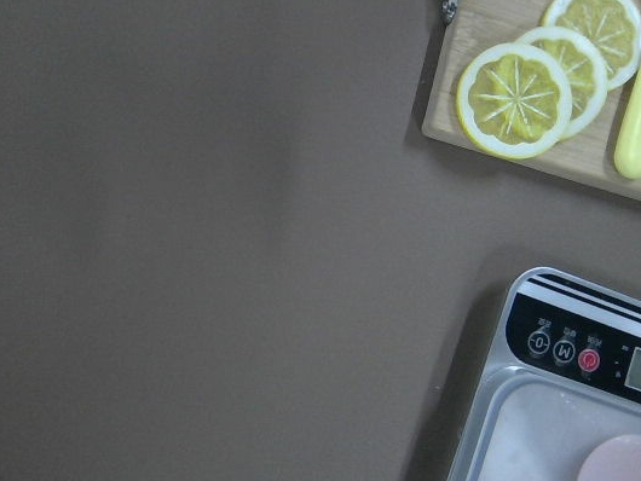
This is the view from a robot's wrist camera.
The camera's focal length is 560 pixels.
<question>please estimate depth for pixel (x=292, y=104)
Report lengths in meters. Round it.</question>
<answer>About 0.30 m from the camera.</answer>
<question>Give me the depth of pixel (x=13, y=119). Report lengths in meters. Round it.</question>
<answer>0.28 m or so.</answer>
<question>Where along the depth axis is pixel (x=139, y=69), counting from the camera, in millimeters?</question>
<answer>Around 285 mm.</answer>
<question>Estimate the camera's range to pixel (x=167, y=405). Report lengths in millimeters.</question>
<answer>That's 281 mm.</answer>
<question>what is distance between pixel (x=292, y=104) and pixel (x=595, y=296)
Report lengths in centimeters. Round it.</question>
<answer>Close to 19 cm.</answer>
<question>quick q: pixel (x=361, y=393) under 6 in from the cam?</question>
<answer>nope</answer>
